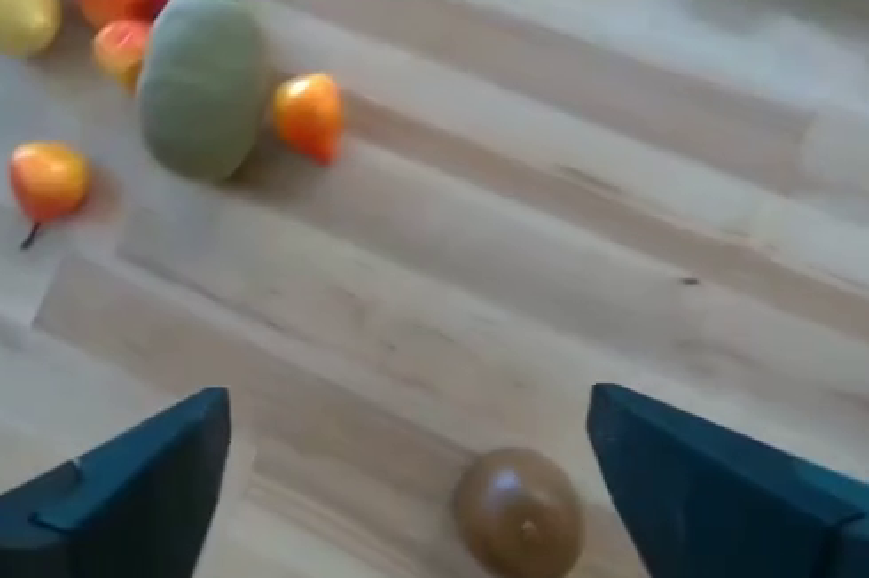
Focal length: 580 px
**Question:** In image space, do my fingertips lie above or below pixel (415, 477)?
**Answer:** Above

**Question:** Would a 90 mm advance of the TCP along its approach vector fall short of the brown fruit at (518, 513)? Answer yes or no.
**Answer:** No

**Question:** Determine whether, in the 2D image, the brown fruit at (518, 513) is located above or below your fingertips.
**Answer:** Below

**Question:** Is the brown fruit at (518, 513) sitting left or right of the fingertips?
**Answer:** Right

